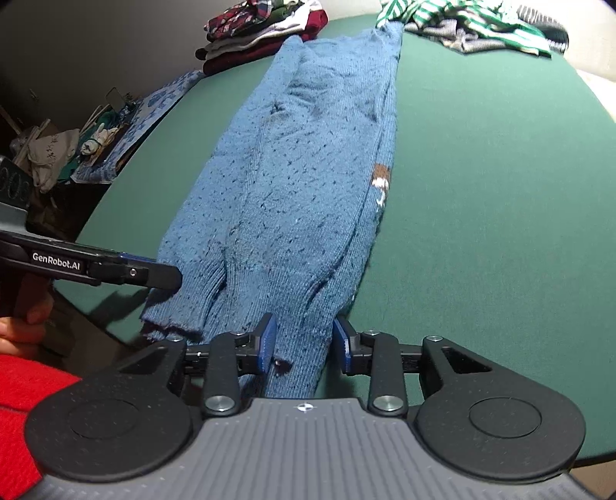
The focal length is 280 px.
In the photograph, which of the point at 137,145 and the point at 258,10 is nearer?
the point at 258,10

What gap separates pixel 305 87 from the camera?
290mm

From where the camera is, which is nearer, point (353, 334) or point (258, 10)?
point (353, 334)

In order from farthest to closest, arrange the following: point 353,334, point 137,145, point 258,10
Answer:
point 137,145 → point 258,10 → point 353,334

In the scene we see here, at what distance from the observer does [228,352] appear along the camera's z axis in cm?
8.2

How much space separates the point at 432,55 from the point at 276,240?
36.3 centimetres

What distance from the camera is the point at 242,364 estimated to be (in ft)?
0.292

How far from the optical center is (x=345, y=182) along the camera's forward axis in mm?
198

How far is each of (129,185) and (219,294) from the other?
0.335 meters

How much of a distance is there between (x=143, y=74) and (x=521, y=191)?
118.9cm

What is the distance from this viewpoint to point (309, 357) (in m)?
0.153

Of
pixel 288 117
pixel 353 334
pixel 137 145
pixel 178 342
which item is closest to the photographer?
pixel 178 342

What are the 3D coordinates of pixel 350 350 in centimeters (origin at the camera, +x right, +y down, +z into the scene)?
(1.5, 3.6, 9.5)

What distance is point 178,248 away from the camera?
0.220 m

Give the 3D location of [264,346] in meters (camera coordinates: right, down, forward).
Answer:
(-0.015, 0.036, 0.101)

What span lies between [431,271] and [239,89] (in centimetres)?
44.7

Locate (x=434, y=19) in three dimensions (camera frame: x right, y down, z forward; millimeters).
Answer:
(209, -376, 321)

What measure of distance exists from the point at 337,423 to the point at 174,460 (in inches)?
1.28

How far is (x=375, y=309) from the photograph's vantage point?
17.0 centimetres

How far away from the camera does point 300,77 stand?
29.5cm

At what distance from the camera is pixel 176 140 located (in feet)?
1.362

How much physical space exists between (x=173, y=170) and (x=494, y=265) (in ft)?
1.268

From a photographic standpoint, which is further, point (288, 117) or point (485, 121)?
point (288, 117)
